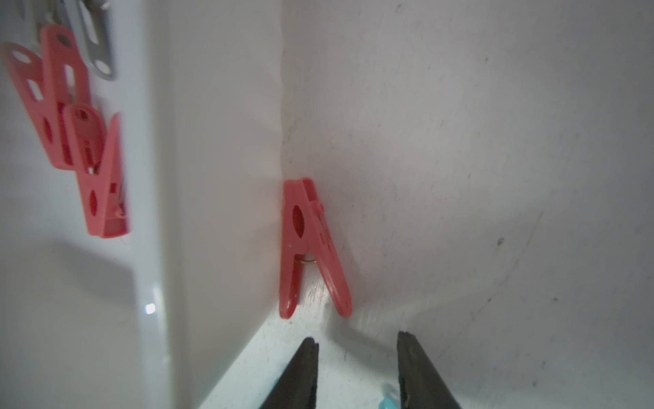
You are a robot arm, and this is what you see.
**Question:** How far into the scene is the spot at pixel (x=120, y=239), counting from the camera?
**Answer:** 118 millimeters.

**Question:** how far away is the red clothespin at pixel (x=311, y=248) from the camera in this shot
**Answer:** 91 millimeters.

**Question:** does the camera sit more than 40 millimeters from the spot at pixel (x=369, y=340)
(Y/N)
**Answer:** Y.

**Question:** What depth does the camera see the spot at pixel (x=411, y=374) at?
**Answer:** 70 millimeters.

